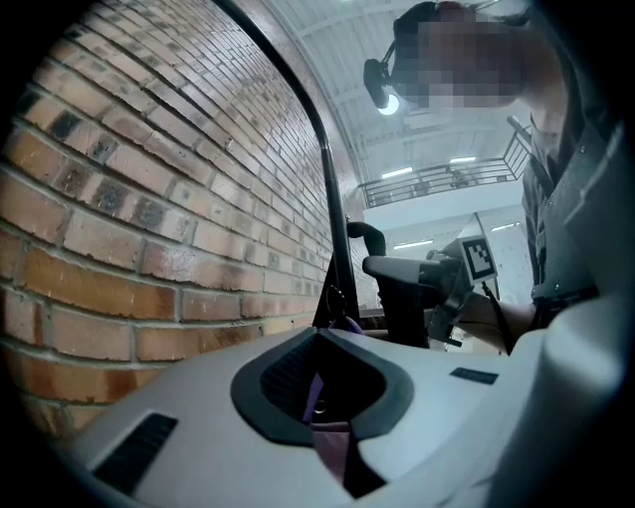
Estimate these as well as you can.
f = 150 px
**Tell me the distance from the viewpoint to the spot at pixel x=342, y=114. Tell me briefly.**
In camera coordinates, the spot at pixel x=342, y=114 has a depth of 335.0cm.

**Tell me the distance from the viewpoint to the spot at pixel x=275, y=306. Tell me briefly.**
In camera coordinates, the spot at pixel x=275, y=306 has a depth of 38.8cm.

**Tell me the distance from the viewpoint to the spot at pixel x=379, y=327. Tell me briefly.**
In camera coordinates, the spot at pixel x=379, y=327 has a depth of 57.3cm.

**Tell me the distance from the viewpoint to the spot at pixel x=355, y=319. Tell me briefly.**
In camera coordinates, the spot at pixel x=355, y=319 has a depth of 17.5cm.

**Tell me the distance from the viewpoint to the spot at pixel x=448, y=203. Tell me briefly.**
In camera coordinates, the spot at pixel x=448, y=203 has a depth of 305.8cm.

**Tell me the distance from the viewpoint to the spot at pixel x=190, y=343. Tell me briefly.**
In camera coordinates, the spot at pixel x=190, y=343 has a depth of 18.2cm.

